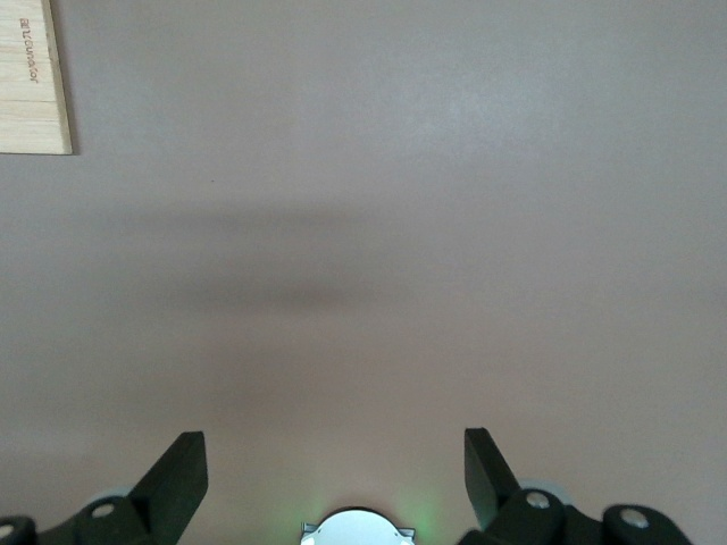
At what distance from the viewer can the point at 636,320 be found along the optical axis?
0.603 meters

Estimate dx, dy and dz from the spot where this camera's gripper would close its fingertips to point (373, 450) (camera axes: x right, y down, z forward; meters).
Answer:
(0.021, 0.213, 0.515)

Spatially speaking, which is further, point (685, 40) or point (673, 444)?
point (673, 444)

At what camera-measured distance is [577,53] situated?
518mm

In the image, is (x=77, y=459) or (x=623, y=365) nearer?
(x=623, y=365)

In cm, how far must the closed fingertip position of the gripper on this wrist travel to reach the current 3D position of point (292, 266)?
45.6

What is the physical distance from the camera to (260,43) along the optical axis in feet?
1.744

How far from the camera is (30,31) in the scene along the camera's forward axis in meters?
0.528

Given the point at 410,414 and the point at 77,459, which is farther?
the point at 77,459

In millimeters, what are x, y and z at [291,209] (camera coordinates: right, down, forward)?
(-100, -86, 585)

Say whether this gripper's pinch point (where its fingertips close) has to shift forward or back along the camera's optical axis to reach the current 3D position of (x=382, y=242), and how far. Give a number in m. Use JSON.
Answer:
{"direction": "forward", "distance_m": 0.427}

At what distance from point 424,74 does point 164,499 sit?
0.529 m

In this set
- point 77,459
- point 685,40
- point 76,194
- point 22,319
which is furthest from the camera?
point 77,459

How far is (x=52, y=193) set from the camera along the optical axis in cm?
59.4

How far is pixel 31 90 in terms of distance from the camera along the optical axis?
54.6 centimetres

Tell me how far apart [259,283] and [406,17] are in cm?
38.5

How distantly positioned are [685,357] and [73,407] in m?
0.917

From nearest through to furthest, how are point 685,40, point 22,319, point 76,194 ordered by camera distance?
point 685,40 < point 76,194 < point 22,319

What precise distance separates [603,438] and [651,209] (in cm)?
34.4

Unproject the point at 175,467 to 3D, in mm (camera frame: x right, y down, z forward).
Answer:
(-55, 55, 125)

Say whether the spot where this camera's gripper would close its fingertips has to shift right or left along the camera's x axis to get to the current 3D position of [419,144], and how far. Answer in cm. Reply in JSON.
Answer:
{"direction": "right", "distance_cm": 7.8}

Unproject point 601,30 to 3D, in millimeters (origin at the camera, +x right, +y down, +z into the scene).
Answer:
(275, -286, 509)

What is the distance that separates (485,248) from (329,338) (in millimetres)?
251

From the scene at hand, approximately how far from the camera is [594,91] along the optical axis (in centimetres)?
52.8

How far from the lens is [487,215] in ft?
1.885

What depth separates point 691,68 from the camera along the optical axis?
51.6 cm

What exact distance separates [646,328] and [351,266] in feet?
1.375
